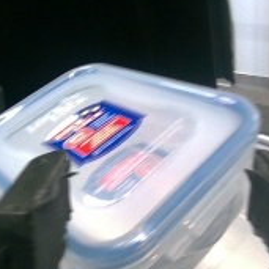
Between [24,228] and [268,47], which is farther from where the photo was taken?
[268,47]

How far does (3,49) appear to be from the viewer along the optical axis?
44.18 inches

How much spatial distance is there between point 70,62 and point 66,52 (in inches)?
1.48

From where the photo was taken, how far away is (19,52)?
3.801ft

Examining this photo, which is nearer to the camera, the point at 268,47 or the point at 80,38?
the point at 80,38

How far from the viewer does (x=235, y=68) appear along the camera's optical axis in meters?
1.934

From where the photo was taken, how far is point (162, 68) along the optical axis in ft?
5.193

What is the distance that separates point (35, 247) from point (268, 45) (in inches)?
71.46

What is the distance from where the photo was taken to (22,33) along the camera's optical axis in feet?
3.768

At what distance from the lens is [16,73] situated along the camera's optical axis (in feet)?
3.836

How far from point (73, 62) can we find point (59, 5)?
0.203 metres

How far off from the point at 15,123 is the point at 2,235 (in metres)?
0.155

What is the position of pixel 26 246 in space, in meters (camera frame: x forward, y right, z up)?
(0.071, -0.023, -0.024)

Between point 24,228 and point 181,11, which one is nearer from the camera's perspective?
point 24,228

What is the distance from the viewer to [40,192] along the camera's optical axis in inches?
3.09

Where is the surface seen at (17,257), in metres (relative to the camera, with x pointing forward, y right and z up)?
(0.072, -0.025, -0.027)

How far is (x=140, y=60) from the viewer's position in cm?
154.3
